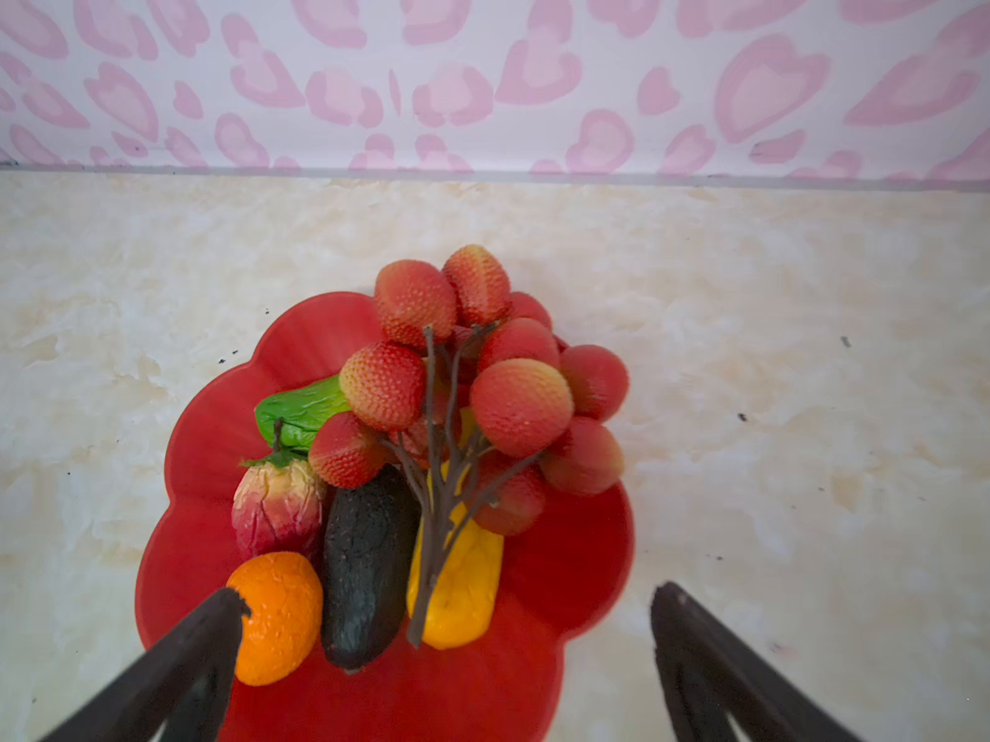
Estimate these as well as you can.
Q: Work out how far the dark avocado is from the camera's viewpoint. (Unit: cm) A rough figure will do. Don't use digits.
A: Twenty-one centimetres
Q: the depth at the red-yellow strawberry-like fruit seen at (x=523, y=405)? (Unit: cm) A rough figure will do. Don't use digits.
A: Sixteen centimetres
Q: distance from camera to the red flower-shaped fruit bowl? (Unit: cm) A rough figure will do. Don't use digits.
A: Nineteen centimetres
Q: Tell me the width of the red-yellow strawberry-like fruit seen at (x=523, y=405) in the real world. (Unit: cm) A rough figure will do. Don't use digits.
A: Four centimetres
Q: Any idea how far the red flower-shaped fruit bowl seen at (x=477, y=691) is from the dark avocado seen at (x=374, y=516)? (Unit: cm) A rough figure will do. Don't use digits.
A: Nine centimetres
